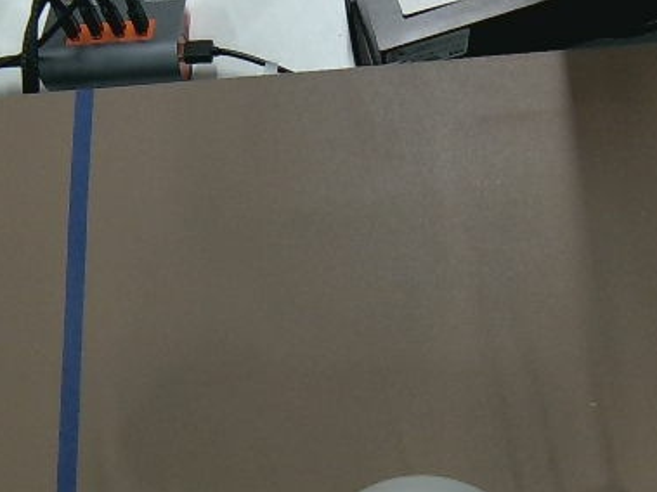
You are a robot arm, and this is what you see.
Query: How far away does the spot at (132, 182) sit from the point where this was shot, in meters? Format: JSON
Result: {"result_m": 0.419}
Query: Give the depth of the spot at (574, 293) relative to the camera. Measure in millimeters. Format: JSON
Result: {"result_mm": 378}
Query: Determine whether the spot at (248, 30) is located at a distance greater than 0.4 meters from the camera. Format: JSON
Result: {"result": true}
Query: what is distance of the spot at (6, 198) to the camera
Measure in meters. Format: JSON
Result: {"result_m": 0.426}
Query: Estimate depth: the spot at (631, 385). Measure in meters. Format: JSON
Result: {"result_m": 0.364}
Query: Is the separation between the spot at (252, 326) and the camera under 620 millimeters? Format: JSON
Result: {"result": true}
